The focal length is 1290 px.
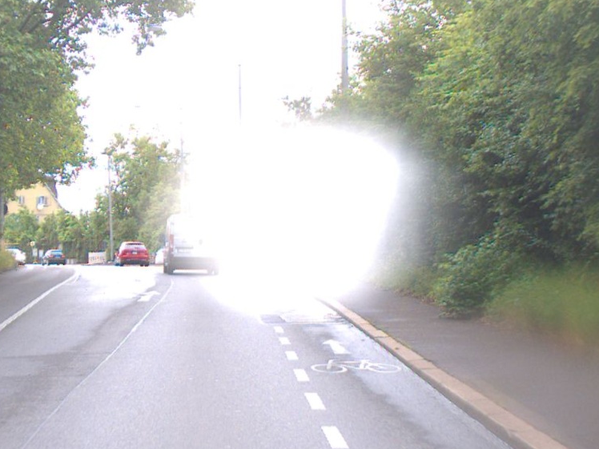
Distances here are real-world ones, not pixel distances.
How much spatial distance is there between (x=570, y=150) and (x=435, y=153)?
1066 cm

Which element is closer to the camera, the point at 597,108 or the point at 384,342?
the point at 597,108

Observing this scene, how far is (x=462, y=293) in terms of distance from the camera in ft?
65.0

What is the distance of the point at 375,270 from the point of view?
34862 millimetres

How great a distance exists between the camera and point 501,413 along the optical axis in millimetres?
10102

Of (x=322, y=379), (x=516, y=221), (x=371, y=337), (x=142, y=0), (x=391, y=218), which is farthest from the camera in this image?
(x=142, y=0)

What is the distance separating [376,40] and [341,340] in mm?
12012

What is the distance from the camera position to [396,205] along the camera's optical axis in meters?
33.4

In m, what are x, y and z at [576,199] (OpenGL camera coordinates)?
(3.38, 0.29, -16.13)

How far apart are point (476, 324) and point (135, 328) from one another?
5170 mm

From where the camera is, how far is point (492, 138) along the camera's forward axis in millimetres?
19396

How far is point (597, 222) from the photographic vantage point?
15.5 metres

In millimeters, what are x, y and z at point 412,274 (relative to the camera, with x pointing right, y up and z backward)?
(2354, -999, -27322)

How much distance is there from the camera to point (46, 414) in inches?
416

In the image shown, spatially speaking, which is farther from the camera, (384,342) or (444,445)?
(384,342)

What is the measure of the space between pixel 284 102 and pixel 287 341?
39.7 metres

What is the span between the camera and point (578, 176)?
1552cm

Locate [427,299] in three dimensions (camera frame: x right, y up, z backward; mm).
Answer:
(2393, -1351, -24648)

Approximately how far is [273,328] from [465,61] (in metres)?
5.82

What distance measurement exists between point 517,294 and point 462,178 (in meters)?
5.22

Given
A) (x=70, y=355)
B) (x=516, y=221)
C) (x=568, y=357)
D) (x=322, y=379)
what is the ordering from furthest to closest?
(x=516, y=221) → (x=70, y=355) → (x=568, y=357) → (x=322, y=379)

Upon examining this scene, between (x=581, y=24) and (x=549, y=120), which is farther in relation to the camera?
(x=549, y=120)

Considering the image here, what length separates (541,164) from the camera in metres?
17.6
